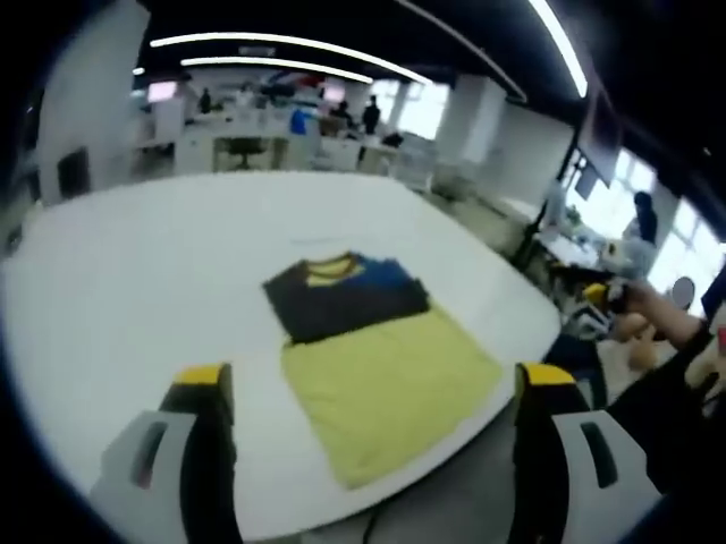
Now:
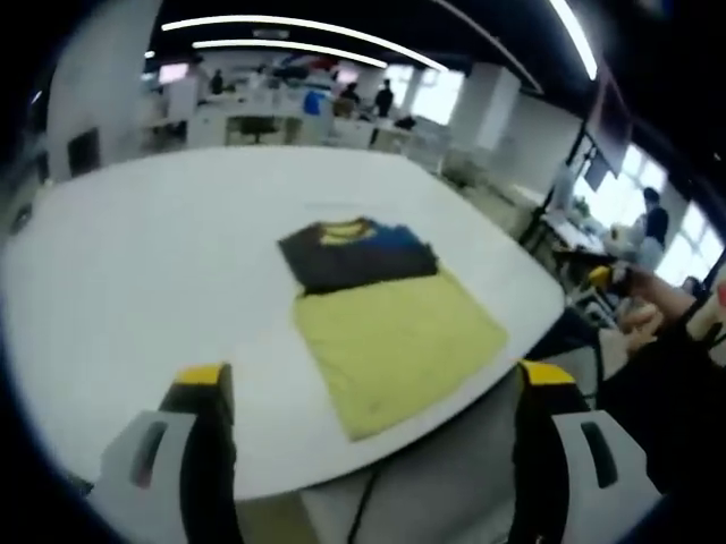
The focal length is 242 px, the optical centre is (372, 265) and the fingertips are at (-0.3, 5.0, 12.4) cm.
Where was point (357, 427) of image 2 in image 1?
[353, 475]
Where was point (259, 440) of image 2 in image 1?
[256, 486]
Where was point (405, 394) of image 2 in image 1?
[400, 441]
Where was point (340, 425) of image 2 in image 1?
[335, 475]
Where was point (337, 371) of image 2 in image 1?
[329, 423]
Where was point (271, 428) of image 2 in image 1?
[267, 478]
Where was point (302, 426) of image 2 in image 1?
[297, 477]
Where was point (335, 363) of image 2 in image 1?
[326, 415]
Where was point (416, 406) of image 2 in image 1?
[412, 451]
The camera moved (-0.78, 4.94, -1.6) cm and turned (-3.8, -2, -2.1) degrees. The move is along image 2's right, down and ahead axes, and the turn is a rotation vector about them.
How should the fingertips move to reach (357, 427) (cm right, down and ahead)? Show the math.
In image 1: (353, 475)
Lens distortion: too large to triangulate
Depth ≈ 25.0 cm
Right of the camera ≈ -1.7 cm
Down from the camera ≈ 20.0 cm
Offset = (right, down, depth) − fingertips = (-1.7, 20.0, 25.0) − (-0.3, 5.0, 12.4) = (-1.4, 15.0, 12.6) cm
Would closing now pinch that exact spot? no
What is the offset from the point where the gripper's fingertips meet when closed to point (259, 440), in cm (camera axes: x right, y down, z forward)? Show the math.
In image 1: (256, 486)
Lens distortion: too large to triangulate
Depth ≈ 20.1 cm
Right of the camera ≈ -13.0 cm
Down from the camera ≈ 20.2 cm
Offset = (right, down, depth) − fingertips = (-13.0, 20.2, 20.1) − (-0.3, 5.0, 12.4) = (-12.7, 15.2, 7.7) cm
Would closing now pinch that exact spot? no
